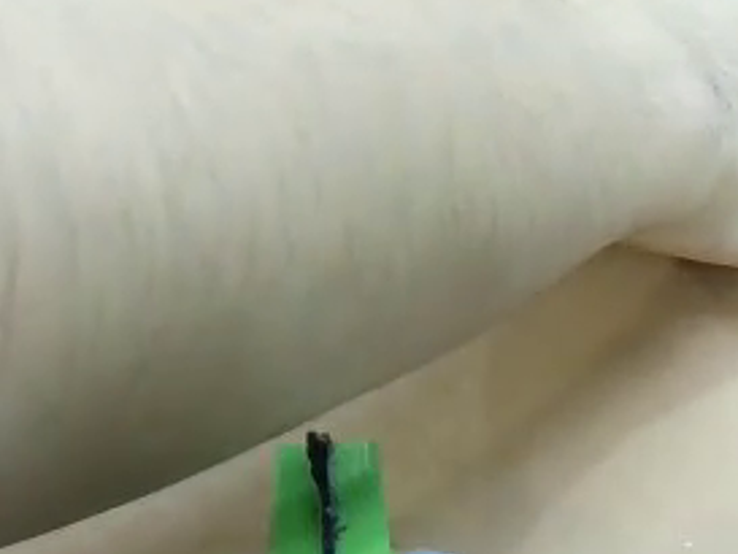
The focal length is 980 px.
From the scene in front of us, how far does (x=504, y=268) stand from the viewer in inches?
5.72

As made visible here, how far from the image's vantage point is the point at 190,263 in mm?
108

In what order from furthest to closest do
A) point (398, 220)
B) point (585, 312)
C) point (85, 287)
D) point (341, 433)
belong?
point (585, 312) → point (341, 433) → point (398, 220) → point (85, 287)

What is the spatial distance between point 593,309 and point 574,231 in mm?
58

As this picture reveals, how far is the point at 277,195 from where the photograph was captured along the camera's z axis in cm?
11.4

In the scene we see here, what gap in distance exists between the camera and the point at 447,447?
0.185 meters

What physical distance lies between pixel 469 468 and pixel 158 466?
0.253 feet

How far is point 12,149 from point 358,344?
2.15 inches

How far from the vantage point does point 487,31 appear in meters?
0.145

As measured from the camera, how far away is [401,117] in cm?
12.8

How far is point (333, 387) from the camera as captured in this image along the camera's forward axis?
133 millimetres

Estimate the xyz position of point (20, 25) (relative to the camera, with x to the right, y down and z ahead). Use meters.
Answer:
(-0.039, -0.028, 0.102)

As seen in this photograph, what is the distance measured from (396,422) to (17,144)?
11.0 centimetres

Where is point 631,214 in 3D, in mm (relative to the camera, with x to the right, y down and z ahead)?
(46, -10, 167)

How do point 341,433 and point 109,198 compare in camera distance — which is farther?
point 341,433

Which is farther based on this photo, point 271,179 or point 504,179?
point 504,179

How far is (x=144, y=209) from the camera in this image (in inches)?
4.08

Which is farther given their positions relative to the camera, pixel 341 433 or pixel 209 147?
pixel 341 433

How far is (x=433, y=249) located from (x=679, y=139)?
65 millimetres

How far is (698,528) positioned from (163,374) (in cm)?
10.7

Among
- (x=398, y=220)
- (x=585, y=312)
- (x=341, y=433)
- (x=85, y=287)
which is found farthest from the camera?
(x=585, y=312)

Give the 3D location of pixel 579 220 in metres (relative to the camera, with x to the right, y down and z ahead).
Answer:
(0.034, -0.009, 0.155)

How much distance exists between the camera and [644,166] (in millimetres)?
165
